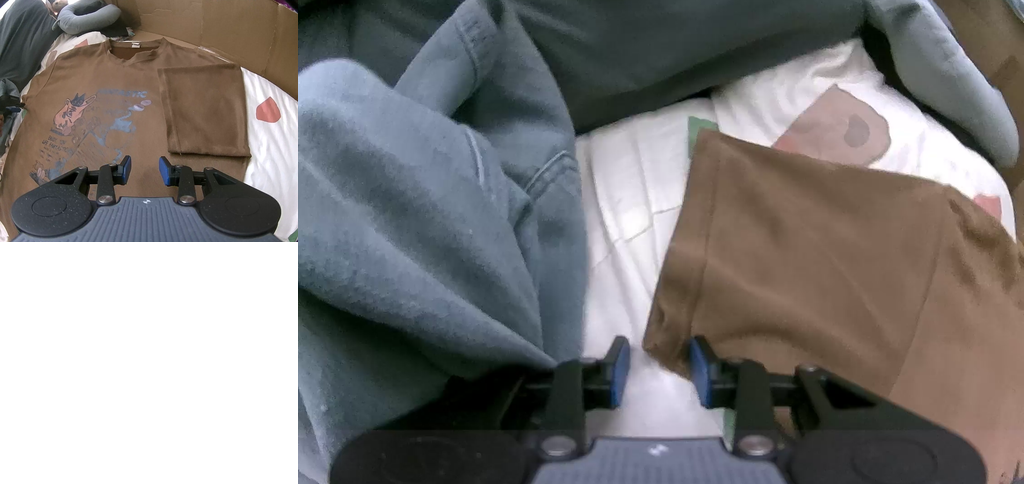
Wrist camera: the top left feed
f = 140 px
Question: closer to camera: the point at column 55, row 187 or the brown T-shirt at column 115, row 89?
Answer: The point at column 55, row 187

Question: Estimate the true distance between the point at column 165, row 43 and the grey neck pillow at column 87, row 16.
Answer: 347 mm

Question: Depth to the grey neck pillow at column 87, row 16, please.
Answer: 367 mm

